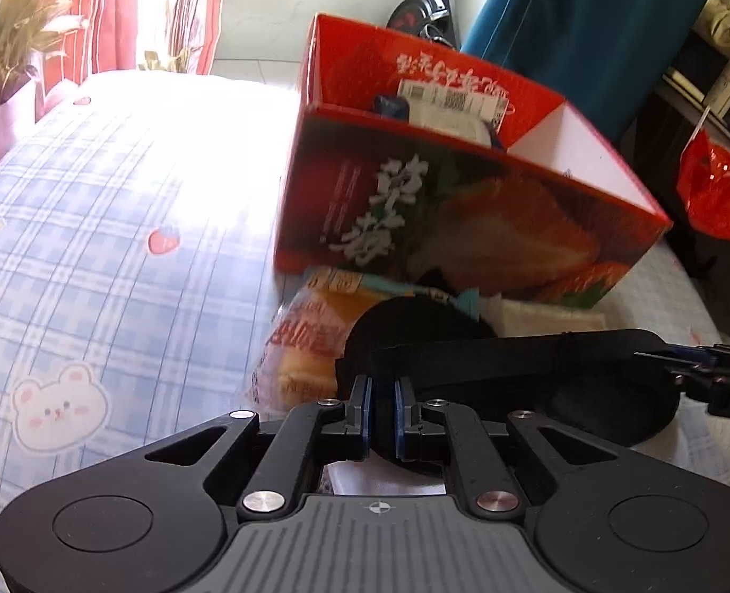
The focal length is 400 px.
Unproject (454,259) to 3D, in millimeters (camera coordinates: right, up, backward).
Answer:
(63, 26, -277)

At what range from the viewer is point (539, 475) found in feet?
0.23

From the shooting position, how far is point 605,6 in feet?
1.17

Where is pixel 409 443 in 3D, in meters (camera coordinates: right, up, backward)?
(0.011, -0.037, -0.094)

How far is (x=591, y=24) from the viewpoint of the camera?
0.39 metres

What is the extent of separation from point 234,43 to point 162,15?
4.426 feet

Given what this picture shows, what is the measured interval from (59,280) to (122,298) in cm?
5.6

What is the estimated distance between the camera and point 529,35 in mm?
426

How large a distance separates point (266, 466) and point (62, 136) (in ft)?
1.39

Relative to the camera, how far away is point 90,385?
0.19 metres

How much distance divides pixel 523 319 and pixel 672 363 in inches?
4.51

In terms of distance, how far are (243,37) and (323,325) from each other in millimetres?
1985

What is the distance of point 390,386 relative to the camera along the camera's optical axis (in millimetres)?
157

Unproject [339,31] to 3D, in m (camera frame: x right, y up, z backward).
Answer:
(-0.027, 0.260, -0.326)

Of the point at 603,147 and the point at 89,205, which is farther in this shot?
the point at 603,147

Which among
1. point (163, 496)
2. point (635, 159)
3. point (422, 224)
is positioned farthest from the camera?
point (635, 159)

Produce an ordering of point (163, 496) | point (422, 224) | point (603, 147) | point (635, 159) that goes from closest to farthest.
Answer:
point (163, 496)
point (422, 224)
point (603, 147)
point (635, 159)

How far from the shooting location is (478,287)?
12.01 inches

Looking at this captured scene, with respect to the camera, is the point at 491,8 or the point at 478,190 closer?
the point at 478,190

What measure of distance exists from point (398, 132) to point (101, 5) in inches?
19.86

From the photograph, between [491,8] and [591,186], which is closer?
[591,186]

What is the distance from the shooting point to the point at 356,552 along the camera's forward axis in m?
0.05

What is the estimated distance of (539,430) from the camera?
0.270 ft
